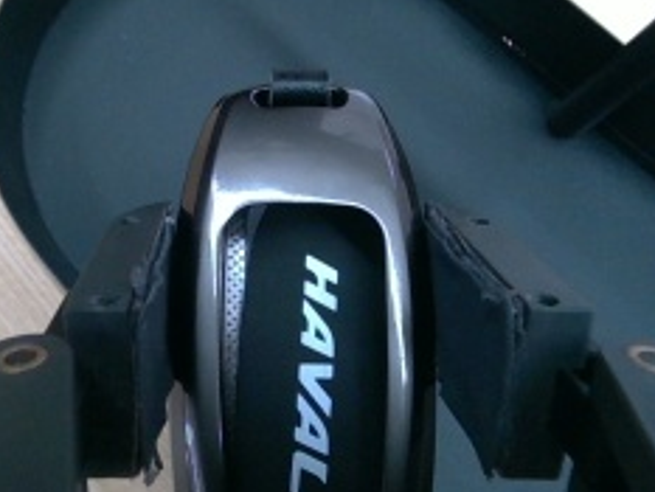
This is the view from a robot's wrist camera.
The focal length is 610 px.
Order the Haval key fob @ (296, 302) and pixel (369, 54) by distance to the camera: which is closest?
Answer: Haval key fob @ (296, 302)
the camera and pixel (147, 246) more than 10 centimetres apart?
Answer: No
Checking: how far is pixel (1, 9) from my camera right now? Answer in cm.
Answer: 16.4
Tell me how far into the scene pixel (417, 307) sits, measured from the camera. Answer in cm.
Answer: 8.9
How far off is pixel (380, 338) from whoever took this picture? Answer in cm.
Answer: 8.6
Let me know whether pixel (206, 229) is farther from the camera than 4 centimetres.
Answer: Yes
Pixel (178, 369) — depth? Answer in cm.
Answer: 8.8
